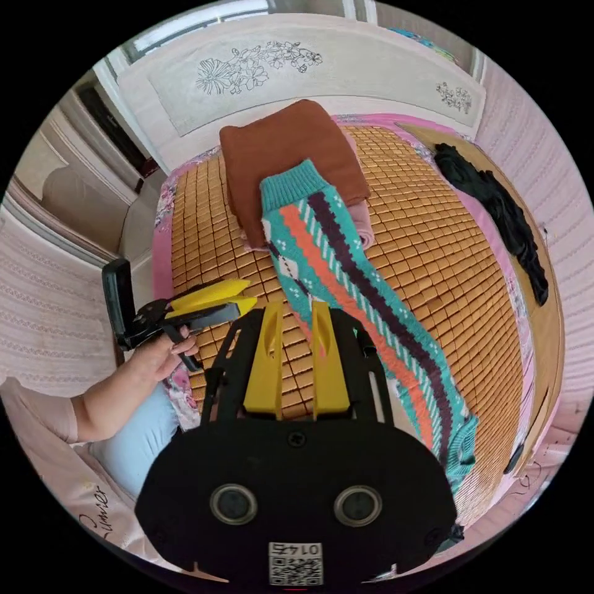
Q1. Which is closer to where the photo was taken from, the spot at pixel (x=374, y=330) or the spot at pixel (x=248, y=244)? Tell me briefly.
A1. The spot at pixel (x=374, y=330).

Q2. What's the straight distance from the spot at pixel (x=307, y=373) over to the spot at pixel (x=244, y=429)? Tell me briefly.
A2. Estimated: 0.254 metres.

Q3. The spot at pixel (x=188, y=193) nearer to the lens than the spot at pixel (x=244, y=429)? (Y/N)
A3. N

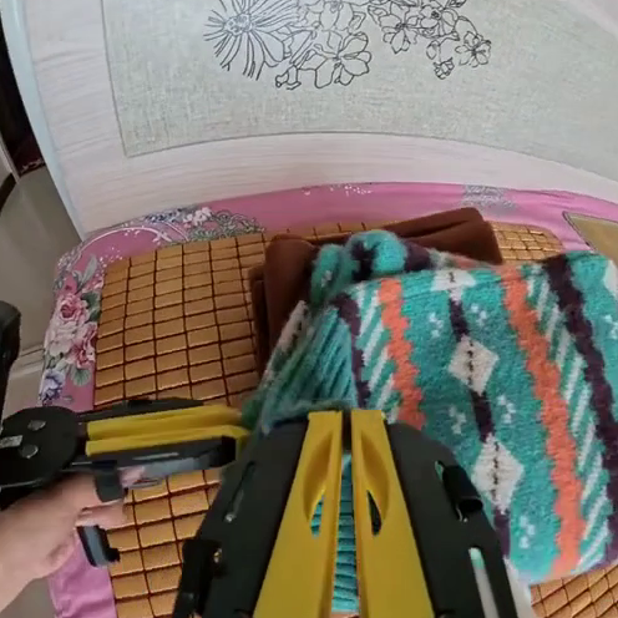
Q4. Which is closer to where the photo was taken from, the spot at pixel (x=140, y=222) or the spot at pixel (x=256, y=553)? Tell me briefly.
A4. The spot at pixel (x=256, y=553).

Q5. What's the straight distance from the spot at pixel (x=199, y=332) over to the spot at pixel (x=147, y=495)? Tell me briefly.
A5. Estimated: 0.212 metres.

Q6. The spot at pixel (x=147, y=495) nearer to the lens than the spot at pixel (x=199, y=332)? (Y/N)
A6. Y

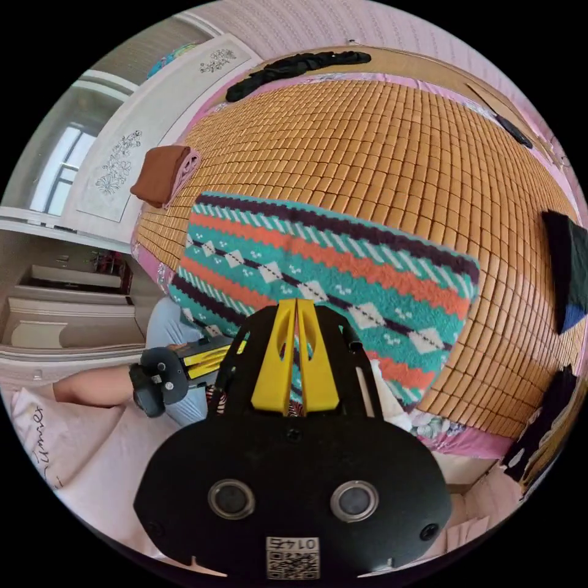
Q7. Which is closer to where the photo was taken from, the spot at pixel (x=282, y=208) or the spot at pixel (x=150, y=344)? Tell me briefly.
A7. The spot at pixel (x=282, y=208).

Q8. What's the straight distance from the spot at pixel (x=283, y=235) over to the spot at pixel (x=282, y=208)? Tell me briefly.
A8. Estimated: 0.053 metres.

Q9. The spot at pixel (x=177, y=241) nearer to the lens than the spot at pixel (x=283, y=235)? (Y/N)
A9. N

